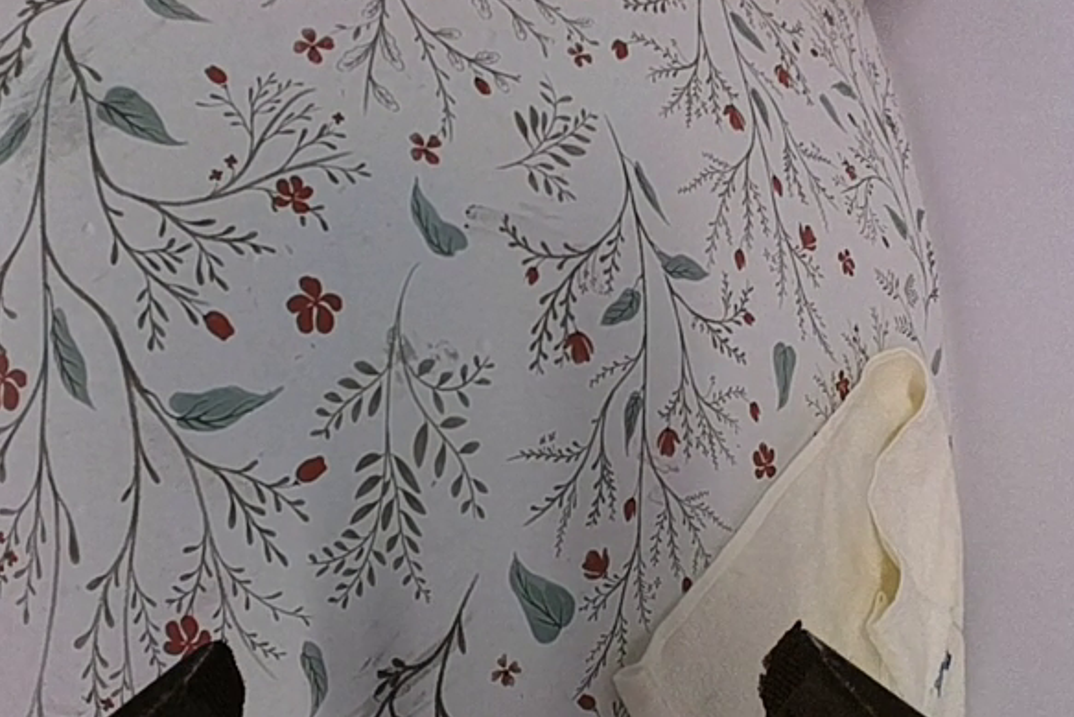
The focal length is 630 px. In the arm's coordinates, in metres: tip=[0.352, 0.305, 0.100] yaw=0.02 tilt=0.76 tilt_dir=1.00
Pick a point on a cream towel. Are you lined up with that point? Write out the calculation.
Cream towel: pixel (848, 548)
Where the gripper would land if lowered straight down: (358, 586)
Gap right in the image ≈ 0.246 m
Gap up in the image ≈ -0.017 m (measured in the arm's xy plane; from this camera angle, the point appears above the landing spot)
Image right, in the arm's axes = (cos(yaw), sin(yaw)) = (cos(0.02), sin(0.02)) = (1.000, 0.020)
Image up, in the arm's axes = (-sin(yaw), cos(yaw)) = (-0.020, 1.000)
Move = gap right * image right + gap up * image up = 0.246 * (1.000, 0.020) + (-0.017) * (-0.020, 1.000) = (0.246, -0.012) m
New position = tip + move = (0.352, 0.305) + (0.246, -0.012) = (0.598, 0.293) m
Length of the move = sqrt(0.246^2 + (-0.012)^2) = 0.246 m
Lined up (within 0.02 m)? 0.246 >= 0.02, so no
